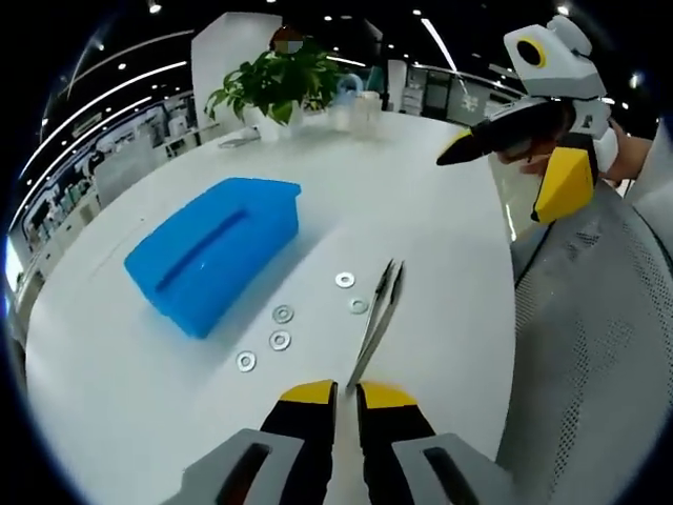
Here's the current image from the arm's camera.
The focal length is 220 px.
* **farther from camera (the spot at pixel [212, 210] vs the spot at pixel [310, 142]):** The spot at pixel [310, 142].
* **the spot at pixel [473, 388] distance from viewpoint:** 12.3 cm.
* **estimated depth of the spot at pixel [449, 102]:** 408.1 cm.
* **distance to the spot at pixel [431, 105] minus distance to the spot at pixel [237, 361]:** 420.4 cm.
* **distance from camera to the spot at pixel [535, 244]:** 19.5 cm.
